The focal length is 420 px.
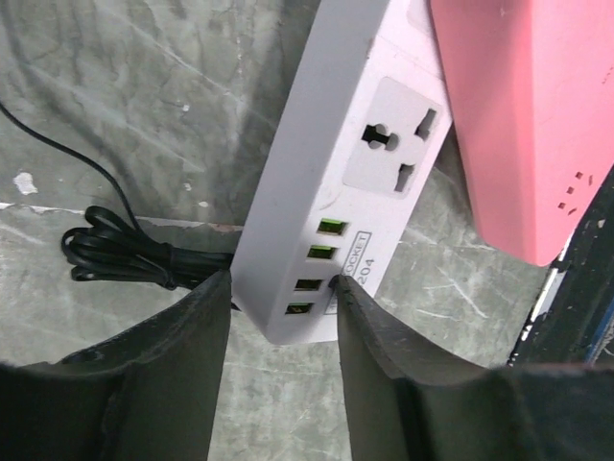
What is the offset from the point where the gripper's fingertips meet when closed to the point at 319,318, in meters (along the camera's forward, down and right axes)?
(0.004, 0.014, 0.014)

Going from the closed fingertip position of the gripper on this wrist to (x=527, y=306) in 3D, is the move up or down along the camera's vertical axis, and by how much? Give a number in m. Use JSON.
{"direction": "down", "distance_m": 0.026}

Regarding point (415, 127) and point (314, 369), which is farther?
point (314, 369)

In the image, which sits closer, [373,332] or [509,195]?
[373,332]

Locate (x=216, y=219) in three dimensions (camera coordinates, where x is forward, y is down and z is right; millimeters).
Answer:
(165, -4, -36)

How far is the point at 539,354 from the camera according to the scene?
26.0 cm

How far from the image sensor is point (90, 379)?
0.151 feet

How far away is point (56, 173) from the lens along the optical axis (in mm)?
141

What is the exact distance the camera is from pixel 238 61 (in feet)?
0.479

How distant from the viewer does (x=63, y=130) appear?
13.7 cm

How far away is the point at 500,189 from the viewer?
15.6cm

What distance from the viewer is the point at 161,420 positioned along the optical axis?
6.8 centimetres

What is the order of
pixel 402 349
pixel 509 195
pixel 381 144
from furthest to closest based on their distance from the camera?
1. pixel 509 195
2. pixel 381 144
3. pixel 402 349

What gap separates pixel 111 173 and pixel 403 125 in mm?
102

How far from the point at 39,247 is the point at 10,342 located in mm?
43

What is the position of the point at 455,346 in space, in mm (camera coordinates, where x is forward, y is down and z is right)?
(236, 66, 84)

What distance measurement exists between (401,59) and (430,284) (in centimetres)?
12.6

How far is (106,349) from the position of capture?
7.9 centimetres

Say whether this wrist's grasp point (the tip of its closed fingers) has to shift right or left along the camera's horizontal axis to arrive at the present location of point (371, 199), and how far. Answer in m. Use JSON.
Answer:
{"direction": "right", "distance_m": 0.031}

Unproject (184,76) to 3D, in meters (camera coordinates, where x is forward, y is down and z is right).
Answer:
(0.142, -0.053, -0.042)

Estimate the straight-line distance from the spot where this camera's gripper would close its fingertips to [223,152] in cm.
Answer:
5.3

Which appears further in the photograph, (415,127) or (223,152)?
(223,152)

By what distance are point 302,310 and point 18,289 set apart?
0.349 ft

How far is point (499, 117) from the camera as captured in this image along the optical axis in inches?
5.11

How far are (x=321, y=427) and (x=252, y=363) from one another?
6.5 cm

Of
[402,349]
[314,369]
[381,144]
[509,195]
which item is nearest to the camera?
[402,349]
